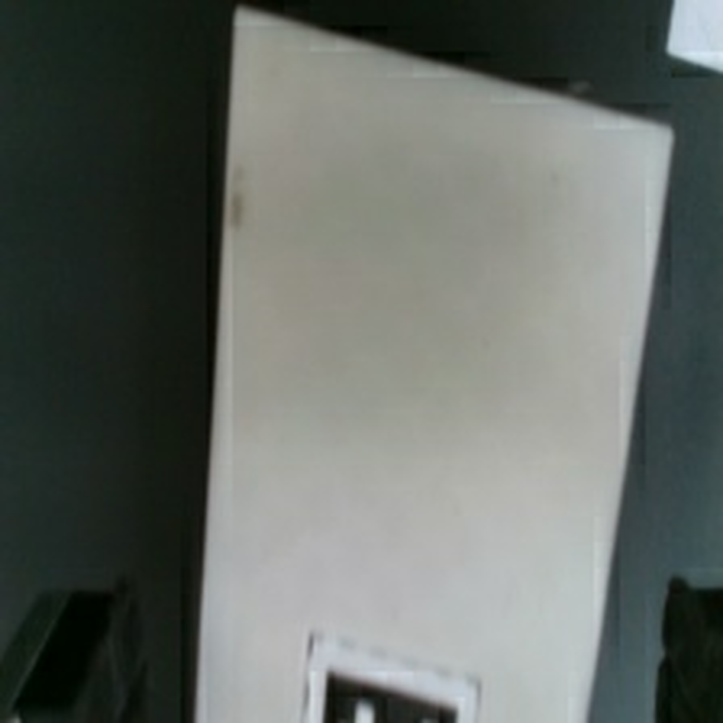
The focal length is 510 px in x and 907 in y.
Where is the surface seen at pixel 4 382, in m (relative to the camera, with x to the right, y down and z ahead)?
(-0.076, 0.003, 0.107)

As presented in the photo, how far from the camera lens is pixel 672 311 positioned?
102 millimetres

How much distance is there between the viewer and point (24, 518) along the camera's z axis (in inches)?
4.33

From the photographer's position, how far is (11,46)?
0.100 metres

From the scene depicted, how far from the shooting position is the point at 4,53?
10.0 cm

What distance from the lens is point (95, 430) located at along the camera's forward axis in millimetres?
109

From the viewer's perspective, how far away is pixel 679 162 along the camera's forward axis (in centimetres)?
9.8

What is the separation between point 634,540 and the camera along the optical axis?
0.352ft

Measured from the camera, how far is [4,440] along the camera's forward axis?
0.108m

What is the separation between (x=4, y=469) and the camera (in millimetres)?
108
